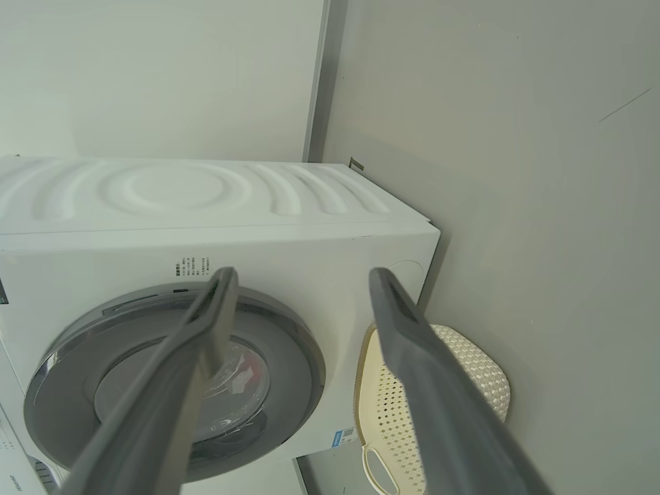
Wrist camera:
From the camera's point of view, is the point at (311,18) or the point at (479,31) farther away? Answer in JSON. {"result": "point at (311,18)"}
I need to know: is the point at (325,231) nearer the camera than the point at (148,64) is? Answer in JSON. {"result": true}
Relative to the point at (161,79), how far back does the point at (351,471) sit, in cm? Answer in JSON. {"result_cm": 13.2}
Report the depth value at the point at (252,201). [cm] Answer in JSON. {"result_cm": 63.2}
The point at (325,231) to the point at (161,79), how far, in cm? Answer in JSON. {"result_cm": 64.3}
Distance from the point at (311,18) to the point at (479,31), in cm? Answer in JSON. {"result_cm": 51.4}
